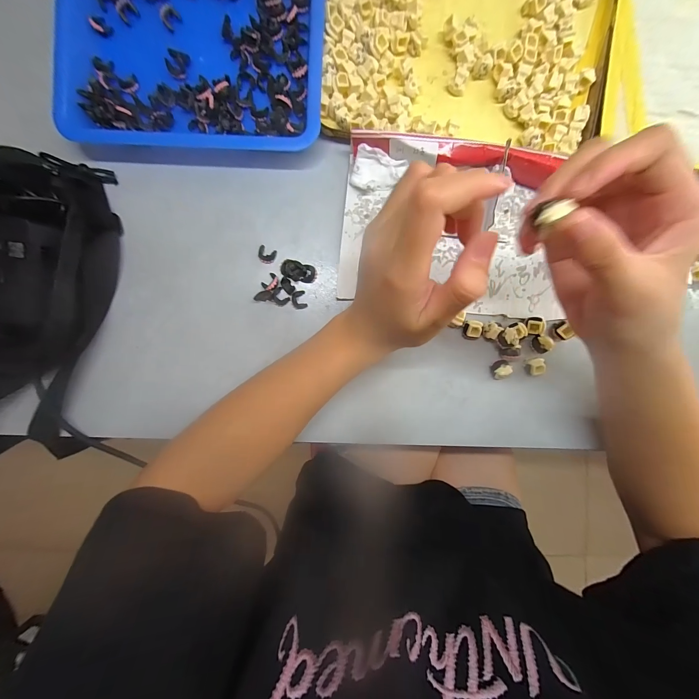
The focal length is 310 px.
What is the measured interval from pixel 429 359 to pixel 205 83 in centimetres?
31.0

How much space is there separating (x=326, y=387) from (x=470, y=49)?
30.5cm

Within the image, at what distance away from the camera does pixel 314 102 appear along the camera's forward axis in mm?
249

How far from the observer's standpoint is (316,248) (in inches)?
10.87

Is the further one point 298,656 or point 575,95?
point 575,95

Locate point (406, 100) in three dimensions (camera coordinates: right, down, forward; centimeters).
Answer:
(4.8, -21.1, 26.1)

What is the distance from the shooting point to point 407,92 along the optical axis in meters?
0.26

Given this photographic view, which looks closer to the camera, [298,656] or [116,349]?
[298,656]

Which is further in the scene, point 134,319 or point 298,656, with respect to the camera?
point 134,319

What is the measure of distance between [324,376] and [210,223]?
182 mm

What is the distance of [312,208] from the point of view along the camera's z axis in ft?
0.90

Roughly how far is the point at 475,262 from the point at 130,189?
1.006 ft

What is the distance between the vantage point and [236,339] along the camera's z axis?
0.28m

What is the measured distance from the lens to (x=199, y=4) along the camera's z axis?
26.8cm

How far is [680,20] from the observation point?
10.39 inches

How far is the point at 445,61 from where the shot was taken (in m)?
0.27

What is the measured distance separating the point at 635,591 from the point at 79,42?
2.127ft

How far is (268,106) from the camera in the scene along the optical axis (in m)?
0.27

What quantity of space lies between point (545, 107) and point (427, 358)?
0.23 metres

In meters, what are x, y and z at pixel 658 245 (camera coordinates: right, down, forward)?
(0.150, -0.051, 0.149)

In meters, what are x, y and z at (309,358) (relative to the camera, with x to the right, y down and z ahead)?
(-0.030, 0.007, 0.231)
